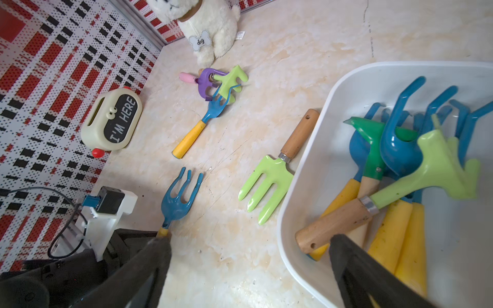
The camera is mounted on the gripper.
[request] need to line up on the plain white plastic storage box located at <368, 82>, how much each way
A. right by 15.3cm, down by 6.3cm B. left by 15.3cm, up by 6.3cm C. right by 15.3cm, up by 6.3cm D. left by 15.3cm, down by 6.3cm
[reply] C
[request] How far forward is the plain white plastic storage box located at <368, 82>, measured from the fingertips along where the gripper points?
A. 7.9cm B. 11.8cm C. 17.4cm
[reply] C
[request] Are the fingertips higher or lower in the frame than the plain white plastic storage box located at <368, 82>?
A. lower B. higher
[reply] A
